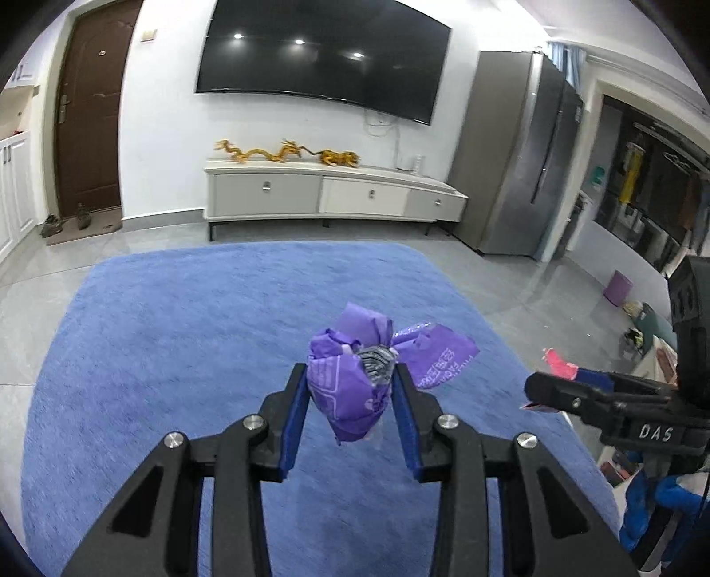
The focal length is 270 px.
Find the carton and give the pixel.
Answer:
[560,365]

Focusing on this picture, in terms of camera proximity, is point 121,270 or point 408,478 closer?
point 408,478

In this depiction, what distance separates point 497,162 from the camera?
156.4cm

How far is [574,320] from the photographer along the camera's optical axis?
4.766 feet

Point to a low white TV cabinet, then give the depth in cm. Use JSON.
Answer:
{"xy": [333, 195], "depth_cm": 146.6}

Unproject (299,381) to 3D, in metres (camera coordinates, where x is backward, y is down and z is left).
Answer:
(-0.104, 0.033, 0.021)

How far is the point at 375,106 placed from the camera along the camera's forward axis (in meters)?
1.39

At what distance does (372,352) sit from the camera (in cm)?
10.1

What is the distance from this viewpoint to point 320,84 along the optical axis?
1190 millimetres

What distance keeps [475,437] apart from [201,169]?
5.574 feet

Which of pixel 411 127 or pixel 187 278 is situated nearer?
pixel 187 278

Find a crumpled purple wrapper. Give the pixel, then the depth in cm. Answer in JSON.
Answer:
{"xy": [355, 382], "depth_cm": 9.4}

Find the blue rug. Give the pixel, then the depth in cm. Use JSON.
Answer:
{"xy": [178, 333], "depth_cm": 23.8}

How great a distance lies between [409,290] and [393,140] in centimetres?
169.0

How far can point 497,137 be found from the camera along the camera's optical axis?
1.50 metres

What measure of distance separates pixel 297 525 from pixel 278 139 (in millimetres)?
1688

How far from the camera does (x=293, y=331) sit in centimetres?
27.7

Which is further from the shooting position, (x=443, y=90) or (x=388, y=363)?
(x=443, y=90)

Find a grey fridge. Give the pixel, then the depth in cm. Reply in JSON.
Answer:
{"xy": [519, 156], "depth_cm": 140.3}

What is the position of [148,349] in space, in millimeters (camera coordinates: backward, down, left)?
(-211, 50, 200)

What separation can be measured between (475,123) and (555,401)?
224.8 centimetres

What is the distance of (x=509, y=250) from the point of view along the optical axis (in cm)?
201.1
